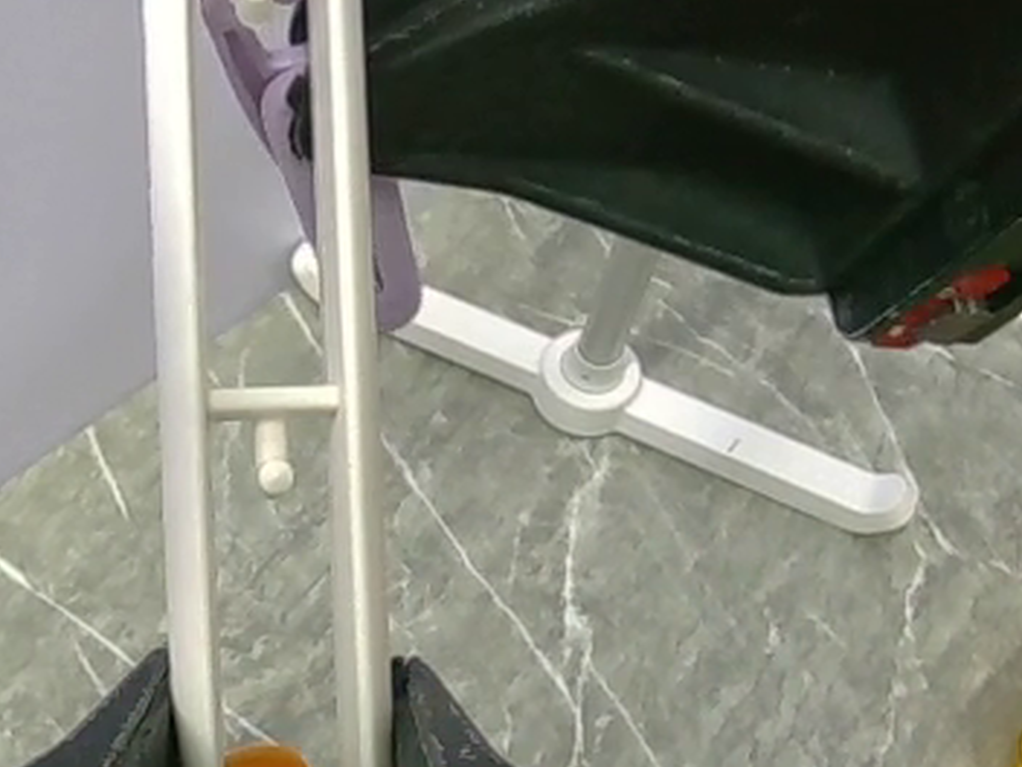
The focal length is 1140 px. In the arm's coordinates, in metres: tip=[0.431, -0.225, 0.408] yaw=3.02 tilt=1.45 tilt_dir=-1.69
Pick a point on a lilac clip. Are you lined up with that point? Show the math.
Lilac clip: pixel (262, 74)
Going straight down, the gripper lands at: (299, 679)
Gap right in the image ≈ -0.007 m
Gap up in the image ≈ 0.062 m
Image right, in the arm's axes = (cos(yaw), sin(yaw)) = (cos(3.02), sin(3.02)) = (-0.993, 0.121)
Image up, in the arm's axes = (-sin(yaw), cos(yaw)) = (-0.121, -0.993)
Move = gap right × image right + gap up × image up = -0.007 × (-0.993, 0.121) + 0.062 × (-0.121, -0.993) = (-0.001, -0.062) m
Goal = tip + move = (0.431, -0.225) + (-0.001, -0.062) = (0.430, -0.287) m
Length of the move = √((-0.001)² + (-0.062)²) = 0.062 m
Lined up (within 0.02 m)? 0.062 ≥ 0.02, so no
